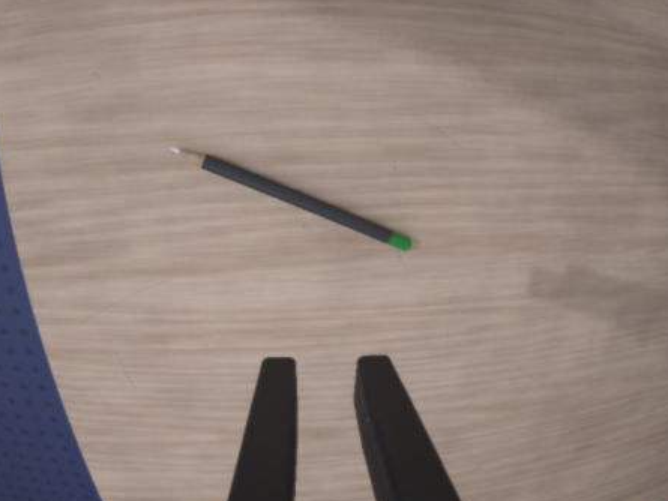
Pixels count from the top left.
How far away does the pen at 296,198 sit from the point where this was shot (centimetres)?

22.8

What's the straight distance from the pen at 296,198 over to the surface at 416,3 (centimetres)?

11.1

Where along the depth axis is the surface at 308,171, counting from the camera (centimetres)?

23.2

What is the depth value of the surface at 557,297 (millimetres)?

286

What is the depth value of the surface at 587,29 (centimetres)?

21.9

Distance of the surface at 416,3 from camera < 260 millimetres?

yes

